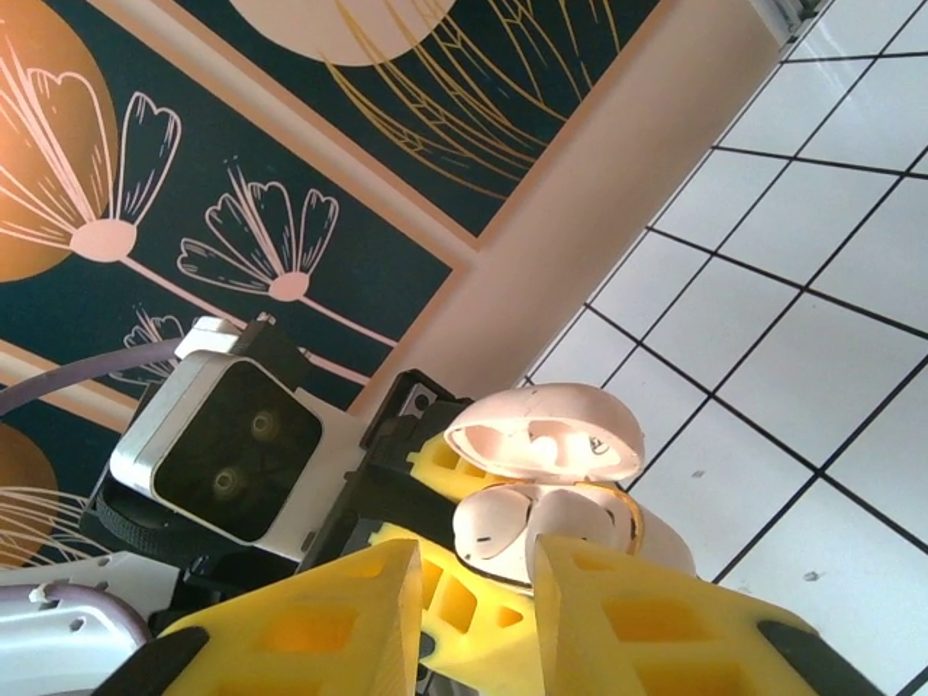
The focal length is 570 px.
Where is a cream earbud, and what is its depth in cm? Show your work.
Position in the image: (490, 518)
Edge pixels: (488, 489), (497, 554)
Span in the image = √((497 - 488)² + (554 - 489)²) = 66 px
Physical span ≈ 1.5 cm
Depth = focal length · physical span / span in the image = 570 · 1.5 / 66 = 13.0 cm
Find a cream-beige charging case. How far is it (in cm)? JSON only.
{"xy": [561, 438], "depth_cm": 13.1}
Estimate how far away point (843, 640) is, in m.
0.29
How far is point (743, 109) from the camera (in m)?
0.56
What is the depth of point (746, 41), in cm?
62.2
